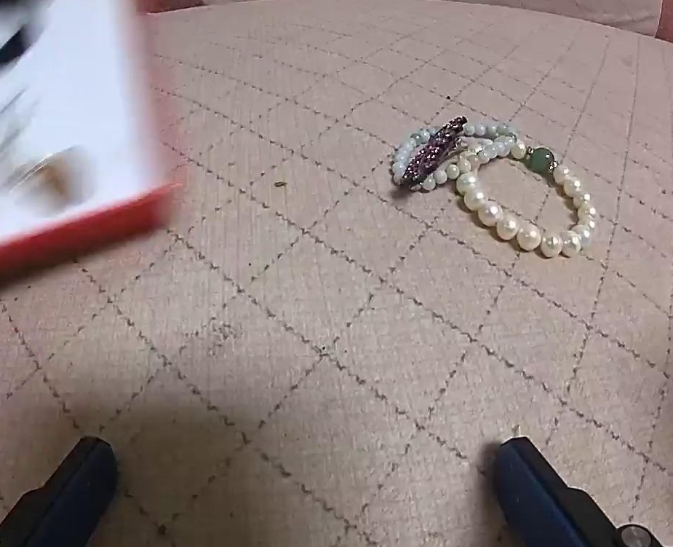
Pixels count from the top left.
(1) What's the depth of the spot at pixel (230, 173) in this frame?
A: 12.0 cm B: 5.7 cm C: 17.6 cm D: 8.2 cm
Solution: C: 17.6 cm
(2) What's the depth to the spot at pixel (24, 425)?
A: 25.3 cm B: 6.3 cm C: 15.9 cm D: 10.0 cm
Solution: D: 10.0 cm
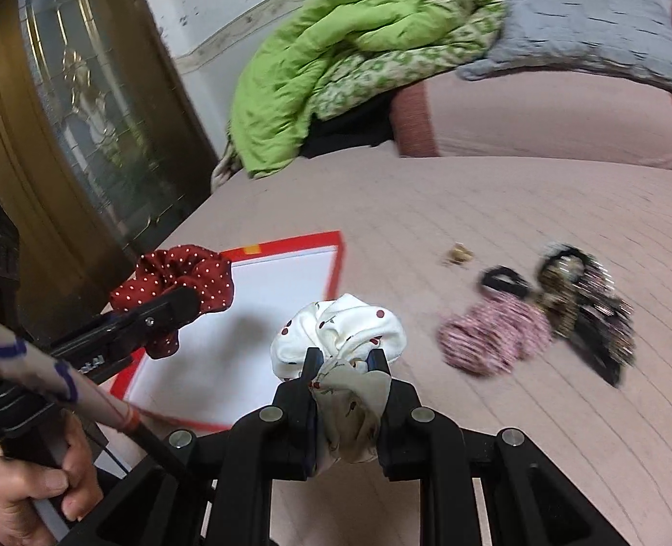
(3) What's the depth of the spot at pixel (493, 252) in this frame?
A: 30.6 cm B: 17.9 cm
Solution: A: 30.6 cm
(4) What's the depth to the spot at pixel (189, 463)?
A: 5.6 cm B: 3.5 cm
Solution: A: 5.6 cm
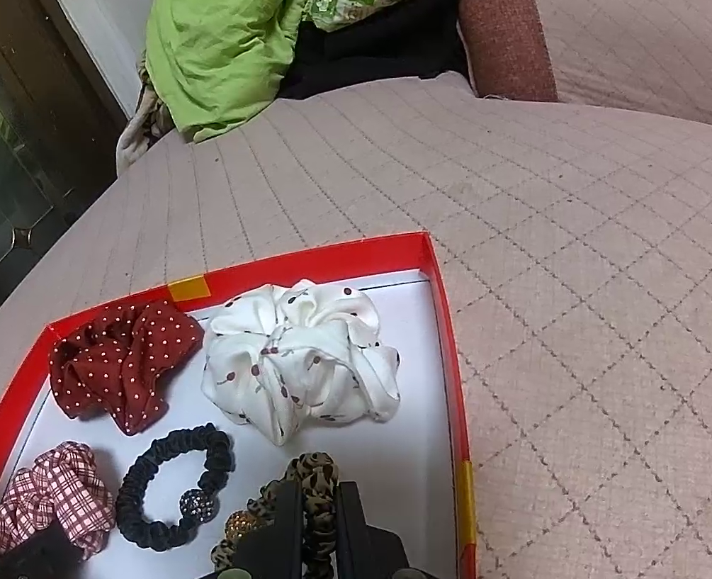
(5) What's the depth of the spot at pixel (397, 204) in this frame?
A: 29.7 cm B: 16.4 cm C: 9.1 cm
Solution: A: 29.7 cm
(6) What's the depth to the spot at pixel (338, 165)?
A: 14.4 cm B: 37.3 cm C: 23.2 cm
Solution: B: 37.3 cm
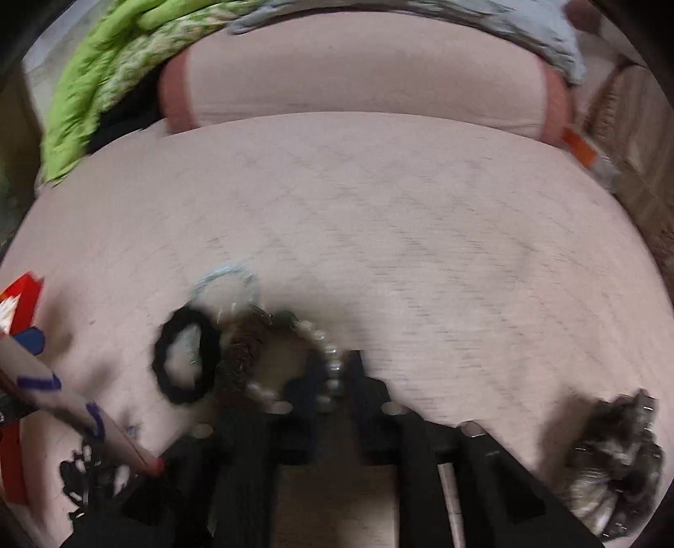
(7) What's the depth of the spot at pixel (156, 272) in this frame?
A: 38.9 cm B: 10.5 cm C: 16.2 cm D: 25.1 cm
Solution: C: 16.2 cm
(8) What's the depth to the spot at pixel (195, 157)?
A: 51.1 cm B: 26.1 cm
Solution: B: 26.1 cm
